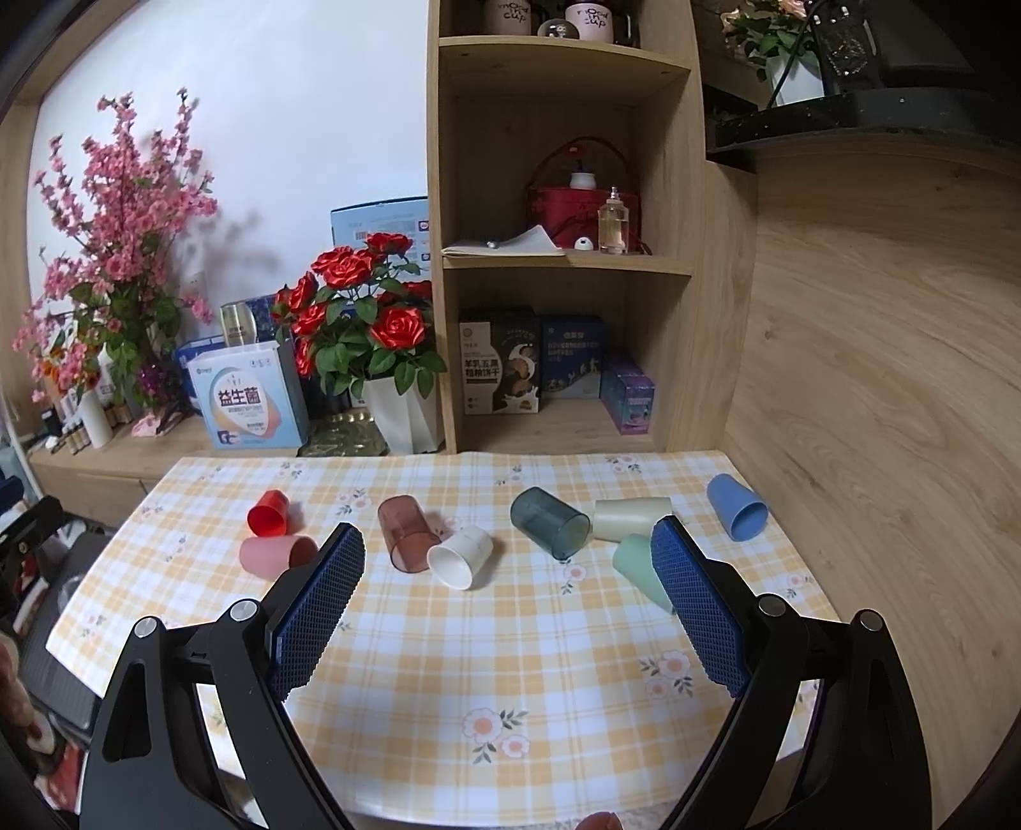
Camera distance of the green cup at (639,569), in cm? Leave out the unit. 42.9
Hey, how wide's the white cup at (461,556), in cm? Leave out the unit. 5.7
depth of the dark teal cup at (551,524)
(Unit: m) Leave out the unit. 0.478
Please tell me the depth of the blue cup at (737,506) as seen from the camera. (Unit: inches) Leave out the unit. 19.1
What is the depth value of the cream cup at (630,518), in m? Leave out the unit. 0.488
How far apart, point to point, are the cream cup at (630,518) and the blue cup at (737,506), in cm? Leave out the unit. 16.9
